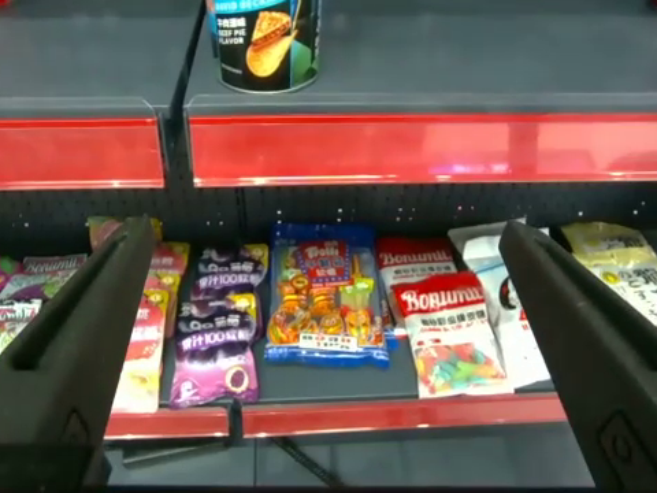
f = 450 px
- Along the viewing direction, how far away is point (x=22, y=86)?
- 0.279 m
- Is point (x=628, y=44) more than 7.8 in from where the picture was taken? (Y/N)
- Y
